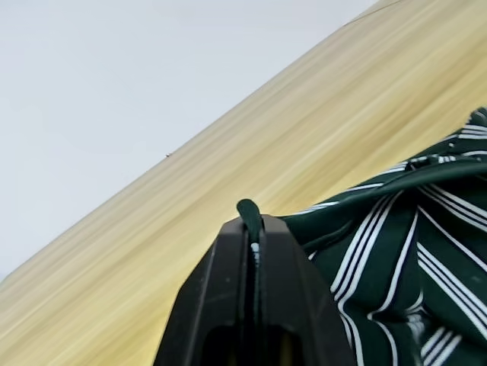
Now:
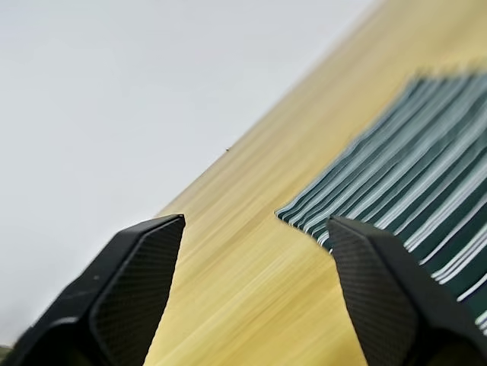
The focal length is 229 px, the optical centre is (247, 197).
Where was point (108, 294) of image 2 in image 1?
on the gripper
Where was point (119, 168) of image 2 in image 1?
[38, 163]
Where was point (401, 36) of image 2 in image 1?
[321, 75]
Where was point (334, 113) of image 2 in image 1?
[251, 139]
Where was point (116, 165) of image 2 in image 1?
[34, 160]
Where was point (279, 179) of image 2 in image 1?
[187, 198]
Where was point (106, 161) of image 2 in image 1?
[22, 155]
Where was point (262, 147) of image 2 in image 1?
[190, 160]
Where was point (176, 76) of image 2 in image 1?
[113, 75]
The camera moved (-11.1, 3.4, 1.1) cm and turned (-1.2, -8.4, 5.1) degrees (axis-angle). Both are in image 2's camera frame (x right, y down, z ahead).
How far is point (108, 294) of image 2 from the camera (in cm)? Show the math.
In image 1: it moves with the camera, so can't triangulate
Depth by eye ≈ 5.3 cm
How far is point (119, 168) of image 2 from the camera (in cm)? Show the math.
In image 1: (38, 163)
Lens distortion: small
Corrected for the turn = (38, 163) rotated by (1.2, 8.4, -5.1) degrees = (90, 177)
Disparity in x = 90 − 119 = -29 px
Pixels from centre = 90 − 247 = -157 px
Depth = (focal length × move right − pixels from centre × move ahead) ÷ disparity = (229 × (-11.1) − (-157) × 1.1) ÷ (-29) = (-2541.9 − (-172.7)) ÷ (-29) = -2369.2 ÷ (-29) = 81.7 cm
